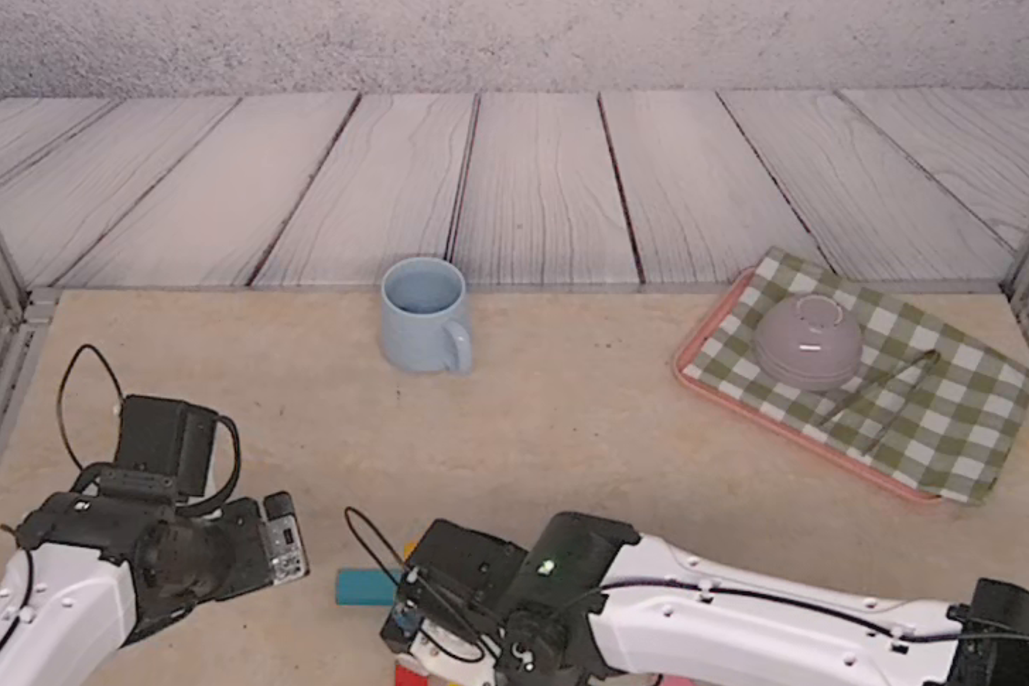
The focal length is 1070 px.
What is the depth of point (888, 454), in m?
1.07
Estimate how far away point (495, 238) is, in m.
1.22
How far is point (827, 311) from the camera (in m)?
1.13
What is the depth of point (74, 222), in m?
1.20
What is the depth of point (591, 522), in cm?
61.9
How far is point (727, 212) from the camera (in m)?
1.19
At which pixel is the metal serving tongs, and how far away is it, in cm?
(923, 361), 115.8 cm
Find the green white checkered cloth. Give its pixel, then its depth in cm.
(930, 409), 111.4 cm
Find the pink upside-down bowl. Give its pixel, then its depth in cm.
(806, 343), 112.5 cm
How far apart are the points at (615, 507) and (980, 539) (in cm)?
34.9
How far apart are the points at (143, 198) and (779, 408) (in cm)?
72.4
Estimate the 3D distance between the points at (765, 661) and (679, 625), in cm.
4.6
